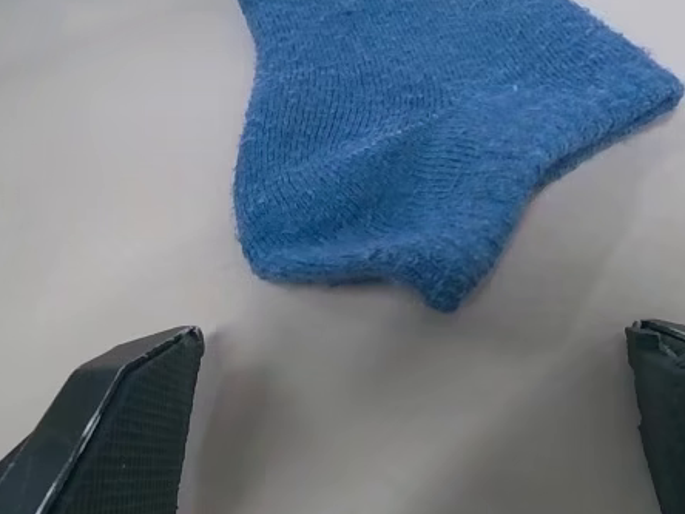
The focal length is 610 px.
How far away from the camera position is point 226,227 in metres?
0.12

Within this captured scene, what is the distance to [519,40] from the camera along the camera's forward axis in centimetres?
13.5

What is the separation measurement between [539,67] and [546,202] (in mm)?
35

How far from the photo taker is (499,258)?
10.8 centimetres

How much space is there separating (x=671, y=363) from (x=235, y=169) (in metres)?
0.09

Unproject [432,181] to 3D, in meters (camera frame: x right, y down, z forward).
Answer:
(0.017, -0.014, 0.115)

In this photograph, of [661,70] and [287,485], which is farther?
[661,70]

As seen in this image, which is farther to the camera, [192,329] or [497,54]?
[497,54]

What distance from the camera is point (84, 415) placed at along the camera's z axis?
67 mm

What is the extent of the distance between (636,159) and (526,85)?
2.7cm

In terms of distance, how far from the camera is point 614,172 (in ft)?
0.38

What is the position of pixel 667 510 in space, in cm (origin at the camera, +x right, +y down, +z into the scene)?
(4.6, 3.6, 8.3)

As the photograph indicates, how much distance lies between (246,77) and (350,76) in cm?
2.8

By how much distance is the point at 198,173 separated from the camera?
0.428ft

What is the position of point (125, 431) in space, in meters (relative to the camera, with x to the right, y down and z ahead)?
(-0.025, 0.020, 0.070)

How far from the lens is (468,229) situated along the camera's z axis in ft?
0.35

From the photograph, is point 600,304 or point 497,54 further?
point 497,54

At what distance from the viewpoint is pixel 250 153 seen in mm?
125

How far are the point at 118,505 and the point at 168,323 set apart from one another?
4.8cm

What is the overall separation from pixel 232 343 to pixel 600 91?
0.09 metres

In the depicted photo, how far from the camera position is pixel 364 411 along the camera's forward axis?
0.325 ft
